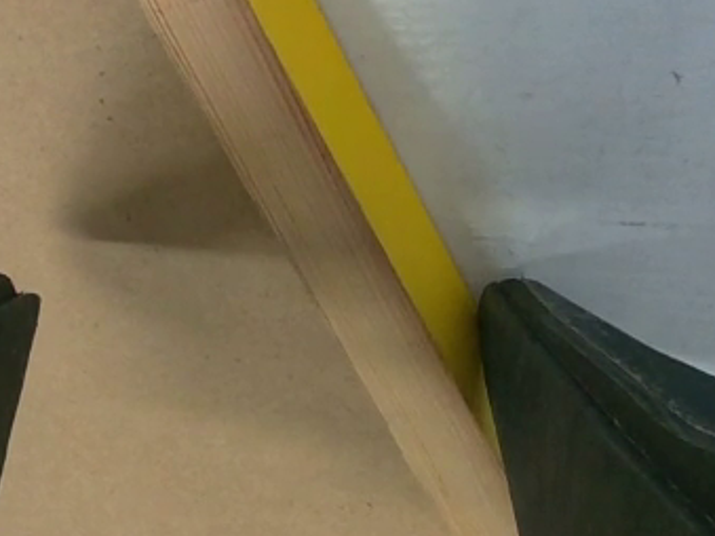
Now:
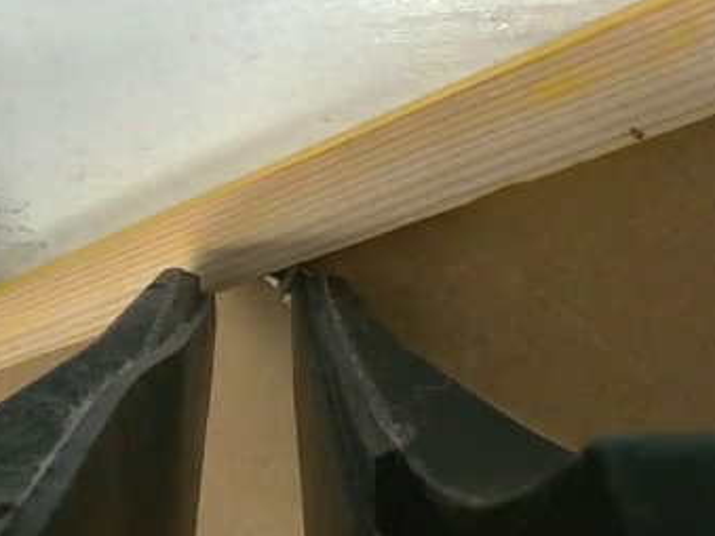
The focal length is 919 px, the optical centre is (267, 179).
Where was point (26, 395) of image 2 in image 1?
on the gripper
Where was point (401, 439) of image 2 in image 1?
on the gripper
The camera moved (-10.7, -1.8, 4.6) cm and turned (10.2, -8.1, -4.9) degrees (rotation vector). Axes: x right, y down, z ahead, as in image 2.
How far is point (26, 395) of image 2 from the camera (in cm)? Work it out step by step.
In image 1: it moves with the camera, so can't triangulate
Estimated depth ≈ 9.2 cm
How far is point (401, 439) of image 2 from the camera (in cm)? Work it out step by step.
In image 1: it moves with the camera, so can't triangulate
Estimated depth ≈ 8.0 cm
